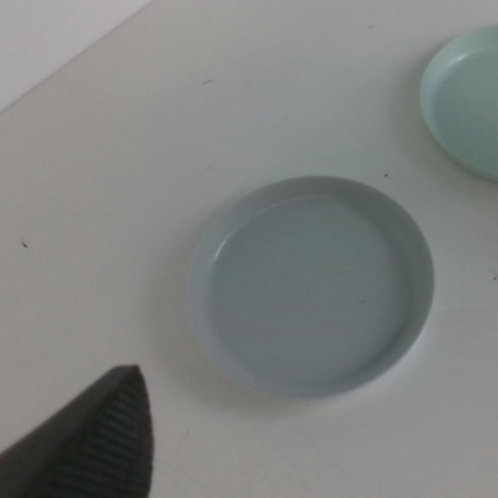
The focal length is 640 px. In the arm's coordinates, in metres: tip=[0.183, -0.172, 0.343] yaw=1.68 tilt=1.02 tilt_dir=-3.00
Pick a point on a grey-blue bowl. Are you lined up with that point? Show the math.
Grey-blue bowl: at (311, 284)
Going straight down, the gripper lands: below the picture
Error right in the picture ~ -0.040 m
Error up in the picture ~ 0.226 m
Picture right, in the arm's axes = (cos(yaw), sin(yaw)) = (cos(1.68), sin(1.68)) = (-0.109, 0.994)
Picture up, in the arm's axes = (-sin(yaw), cos(yaw)) = (-0.994, -0.109)
Move = error right * picture right + error up * picture up = -0.040 * (-0.109, 0.994) + 0.226 * (-0.994, -0.109) = (-0.220, -0.064) m
New position = tip + move = (0.183, -0.172) + (-0.220, -0.064) = (-0.037, -0.236) m
Distance to move = sqrt((-0.220)**2 + (-0.064)**2) = 0.229 m
Lined up (within 0.02 m)? 0.229 >= 0.02, so no
